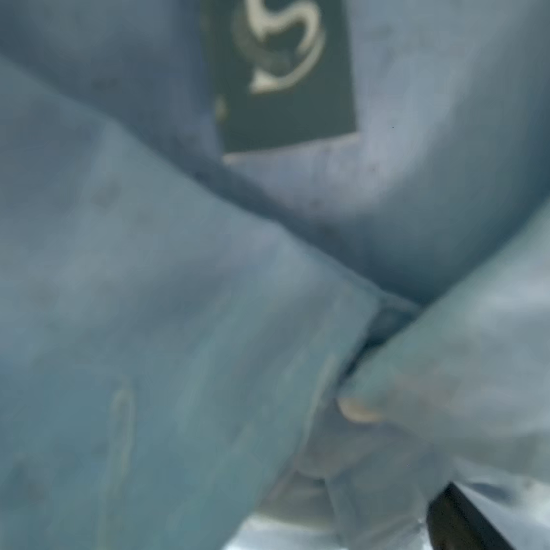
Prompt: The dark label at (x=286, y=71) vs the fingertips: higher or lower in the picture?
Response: higher

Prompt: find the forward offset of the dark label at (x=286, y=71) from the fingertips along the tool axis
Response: 0.7 centimetres

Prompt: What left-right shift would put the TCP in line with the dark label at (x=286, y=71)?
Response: 0.2 centimetres to the left

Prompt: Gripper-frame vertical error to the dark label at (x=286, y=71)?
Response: 9.5 centimetres up

